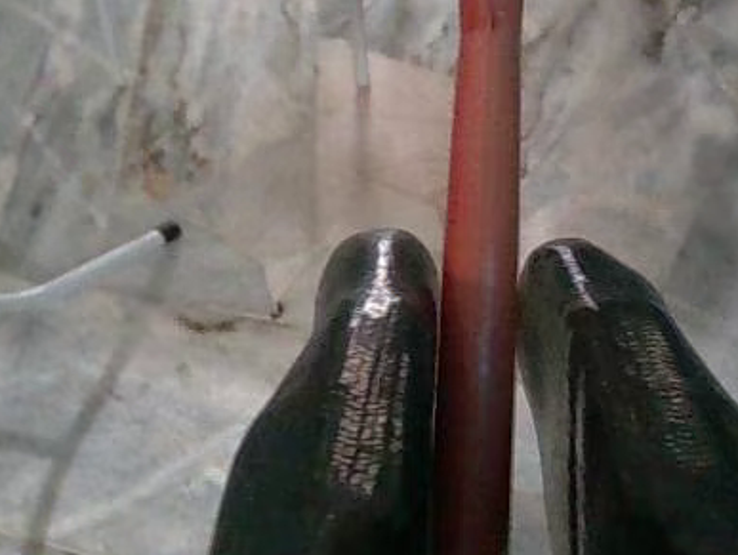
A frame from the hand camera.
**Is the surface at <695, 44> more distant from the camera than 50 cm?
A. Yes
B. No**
A. Yes

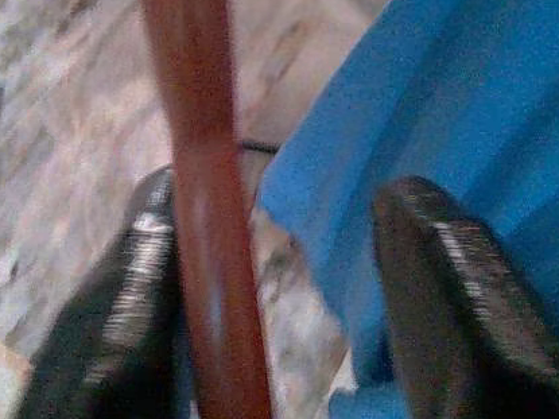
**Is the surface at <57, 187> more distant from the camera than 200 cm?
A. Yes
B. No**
B. No

